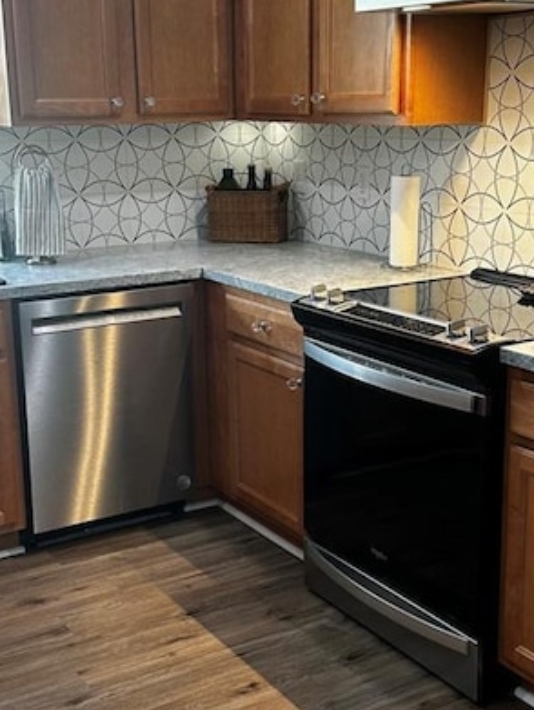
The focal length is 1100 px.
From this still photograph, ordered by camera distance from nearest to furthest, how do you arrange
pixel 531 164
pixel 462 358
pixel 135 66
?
pixel 462 358, pixel 531 164, pixel 135 66

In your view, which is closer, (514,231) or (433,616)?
(433,616)

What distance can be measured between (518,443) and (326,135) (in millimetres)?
1939

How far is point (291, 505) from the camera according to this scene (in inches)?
141

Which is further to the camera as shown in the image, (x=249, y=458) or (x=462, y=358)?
(x=249, y=458)

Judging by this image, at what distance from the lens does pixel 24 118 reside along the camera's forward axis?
3.75m

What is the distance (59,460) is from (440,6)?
1880 millimetres

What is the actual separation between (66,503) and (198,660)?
94 centimetres

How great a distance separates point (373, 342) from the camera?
2.90m

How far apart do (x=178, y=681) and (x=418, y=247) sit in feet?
5.44

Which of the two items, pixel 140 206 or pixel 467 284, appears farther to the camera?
pixel 140 206

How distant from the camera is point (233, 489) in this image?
392 cm

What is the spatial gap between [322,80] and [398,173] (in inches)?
17.3

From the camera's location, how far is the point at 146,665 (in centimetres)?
299

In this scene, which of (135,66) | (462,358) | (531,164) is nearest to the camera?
(462,358)

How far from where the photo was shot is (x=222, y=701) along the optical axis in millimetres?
2803

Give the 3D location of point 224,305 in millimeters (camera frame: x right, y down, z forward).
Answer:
(-146, -168, 3785)

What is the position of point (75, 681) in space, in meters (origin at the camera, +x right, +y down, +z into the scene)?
(-0.51, 0.87, 2.91)

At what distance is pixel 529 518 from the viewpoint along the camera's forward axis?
2.59 m

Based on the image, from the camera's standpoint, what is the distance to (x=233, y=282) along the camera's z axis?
3654 millimetres

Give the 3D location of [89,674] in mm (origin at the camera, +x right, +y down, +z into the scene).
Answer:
(-477, 862, 2949)

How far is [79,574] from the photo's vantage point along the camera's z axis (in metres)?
3.58

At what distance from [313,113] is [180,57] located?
600 mm
